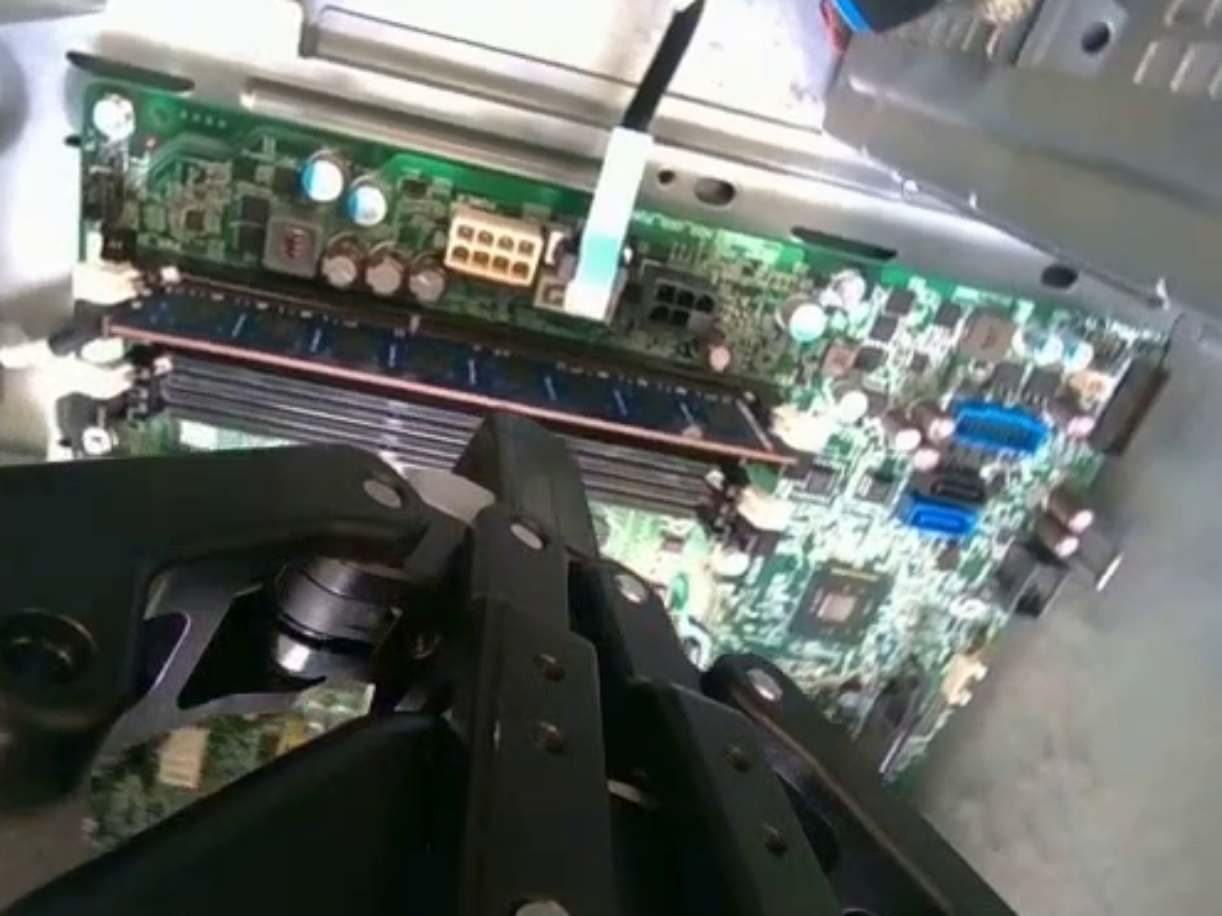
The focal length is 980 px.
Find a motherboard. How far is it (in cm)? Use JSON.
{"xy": [840, 453], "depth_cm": 23.4}
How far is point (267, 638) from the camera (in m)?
0.106
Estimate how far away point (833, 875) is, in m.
0.098
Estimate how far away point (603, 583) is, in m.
0.121
